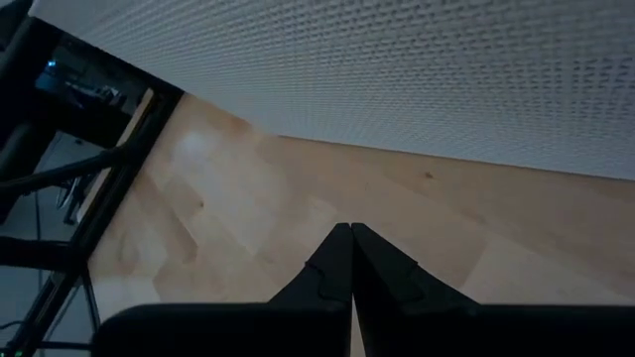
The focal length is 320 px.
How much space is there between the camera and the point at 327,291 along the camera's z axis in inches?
2.40

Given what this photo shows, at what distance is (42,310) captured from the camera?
1.927 ft

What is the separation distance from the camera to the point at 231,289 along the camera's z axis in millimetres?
326

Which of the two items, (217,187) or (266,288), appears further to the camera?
(217,187)

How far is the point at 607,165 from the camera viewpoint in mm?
156

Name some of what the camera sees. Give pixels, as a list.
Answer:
- perforated bin wall (398, 68)

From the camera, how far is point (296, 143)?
0.34 m

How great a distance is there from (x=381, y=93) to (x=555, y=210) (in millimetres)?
125

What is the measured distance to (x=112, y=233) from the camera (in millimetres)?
551

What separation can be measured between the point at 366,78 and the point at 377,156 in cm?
13.2

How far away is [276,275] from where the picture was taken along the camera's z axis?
0.30 meters

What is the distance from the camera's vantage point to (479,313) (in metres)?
0.04

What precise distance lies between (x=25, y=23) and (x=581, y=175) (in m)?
0.98

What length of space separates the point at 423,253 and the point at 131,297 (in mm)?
413

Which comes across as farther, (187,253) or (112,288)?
(112,288)

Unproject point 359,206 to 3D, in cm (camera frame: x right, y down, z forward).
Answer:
(3.3, 2.1, 26.6)

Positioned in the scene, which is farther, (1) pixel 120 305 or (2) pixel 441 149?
(1) pixel 120 305

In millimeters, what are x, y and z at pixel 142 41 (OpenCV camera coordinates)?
(-105, -82, 188)
